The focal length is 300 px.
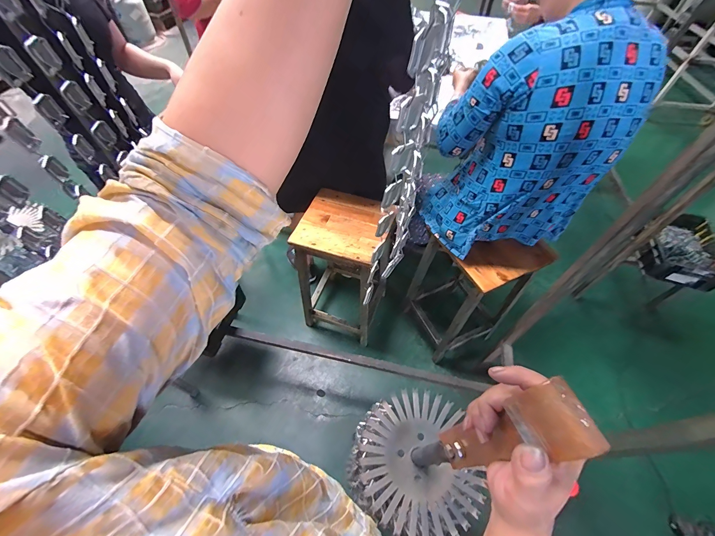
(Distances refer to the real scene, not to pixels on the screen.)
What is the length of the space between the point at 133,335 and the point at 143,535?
9.6 cm

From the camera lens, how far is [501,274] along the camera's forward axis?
916 mm

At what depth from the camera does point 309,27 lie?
0.176 metres

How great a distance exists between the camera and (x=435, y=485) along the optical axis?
1.575 ft

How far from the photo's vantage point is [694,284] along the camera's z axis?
1.197 m

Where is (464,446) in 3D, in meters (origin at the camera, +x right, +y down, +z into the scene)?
(0.114, 0.190, 0.322)

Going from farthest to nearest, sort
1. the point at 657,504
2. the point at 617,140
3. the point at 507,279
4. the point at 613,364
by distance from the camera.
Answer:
the point at 613,364 > the point at 657,504 > the point at 507,279 > the point at 617,140

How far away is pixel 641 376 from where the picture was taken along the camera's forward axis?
124.9cm

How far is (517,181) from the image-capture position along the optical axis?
71.5cm

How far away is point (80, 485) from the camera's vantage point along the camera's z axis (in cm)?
13.3

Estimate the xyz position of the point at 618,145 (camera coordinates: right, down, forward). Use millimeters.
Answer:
(568, -267, 659)

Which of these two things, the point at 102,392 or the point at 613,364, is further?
the point at 613,364

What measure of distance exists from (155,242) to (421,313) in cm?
133.1

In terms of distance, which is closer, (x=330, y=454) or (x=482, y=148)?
(x=482, y=148)

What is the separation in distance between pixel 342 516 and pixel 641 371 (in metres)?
1.555

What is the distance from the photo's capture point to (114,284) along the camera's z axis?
0.505 feet

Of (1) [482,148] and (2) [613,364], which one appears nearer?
(1) [482,148]

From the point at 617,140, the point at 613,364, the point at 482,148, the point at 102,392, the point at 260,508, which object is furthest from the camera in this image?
the point at 613,364

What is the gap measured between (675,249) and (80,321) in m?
1.769

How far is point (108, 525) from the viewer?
0.137 metres

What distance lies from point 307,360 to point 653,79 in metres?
1.366

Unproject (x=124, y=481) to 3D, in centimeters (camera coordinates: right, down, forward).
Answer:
(-11.4, 10.5, 14.8)

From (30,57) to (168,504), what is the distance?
570mm
